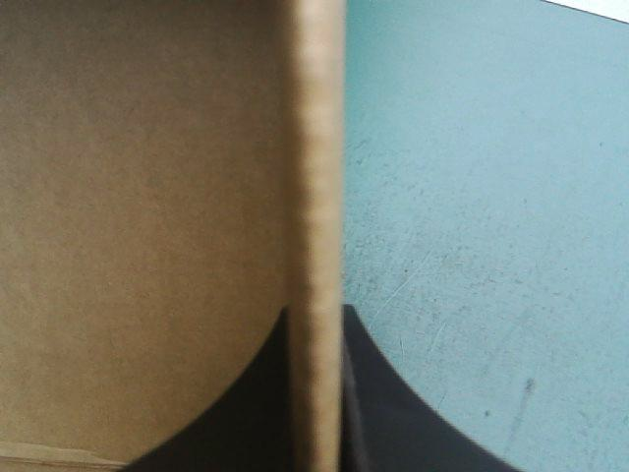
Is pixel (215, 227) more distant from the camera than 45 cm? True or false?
False.
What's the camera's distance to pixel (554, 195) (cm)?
41.1 cm.
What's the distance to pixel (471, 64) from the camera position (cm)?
46.1 cm.
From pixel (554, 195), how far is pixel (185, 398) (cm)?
34.5 cm.
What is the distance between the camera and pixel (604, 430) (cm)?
34.5 cm.
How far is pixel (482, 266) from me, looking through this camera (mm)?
390 mm.
